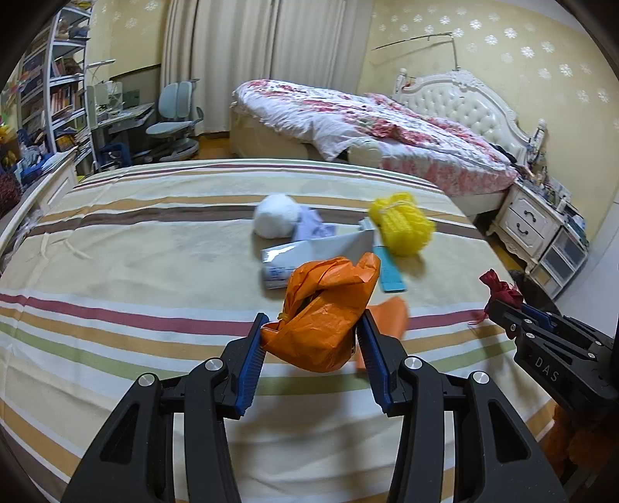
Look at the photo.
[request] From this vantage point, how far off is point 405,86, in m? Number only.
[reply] 2.188
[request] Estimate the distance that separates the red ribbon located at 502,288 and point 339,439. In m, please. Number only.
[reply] 0.173
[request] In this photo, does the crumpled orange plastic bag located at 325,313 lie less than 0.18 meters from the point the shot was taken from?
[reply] yes
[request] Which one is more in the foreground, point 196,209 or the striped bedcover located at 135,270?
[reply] striped bedcover located at 135,270
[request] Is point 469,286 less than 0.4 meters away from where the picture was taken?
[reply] yes
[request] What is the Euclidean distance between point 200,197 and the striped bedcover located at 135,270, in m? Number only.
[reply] 0.134
